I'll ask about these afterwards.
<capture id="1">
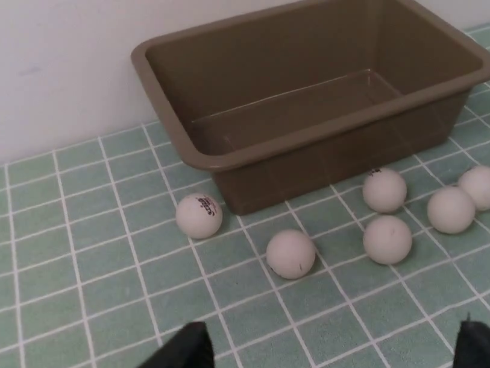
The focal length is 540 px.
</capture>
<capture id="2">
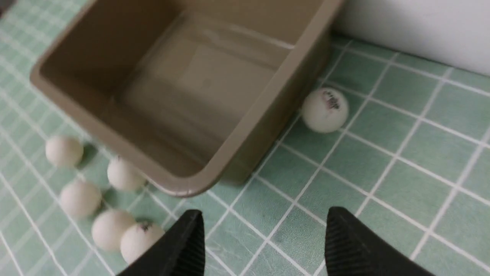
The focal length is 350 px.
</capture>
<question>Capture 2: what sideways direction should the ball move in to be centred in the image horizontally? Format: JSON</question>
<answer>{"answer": "left"}</answer>
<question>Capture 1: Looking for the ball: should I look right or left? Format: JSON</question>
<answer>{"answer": "right"}</answer>
